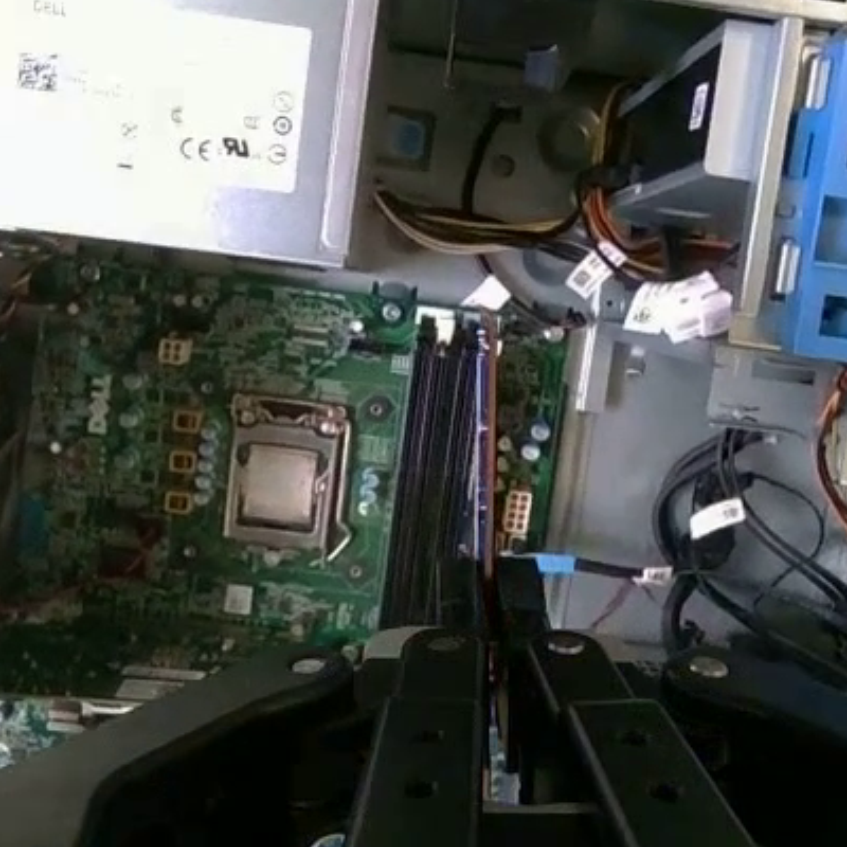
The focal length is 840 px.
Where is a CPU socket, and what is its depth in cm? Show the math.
Position in the image: (291, 443)
Edges: (277, 546), (292, 399)
Span in pixels = √((292 - 277)² + (546 - 399)²) = 148 px
Real span ≈ 6.6 cm
Distance from the camera = focal length × real span / span in pixels = 840 × 6.6 / 148 = 37.5 cm
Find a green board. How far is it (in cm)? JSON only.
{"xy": [197, 394], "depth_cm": 37.0}
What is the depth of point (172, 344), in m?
0.356
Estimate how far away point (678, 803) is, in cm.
7.8
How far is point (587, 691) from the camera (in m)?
0.106
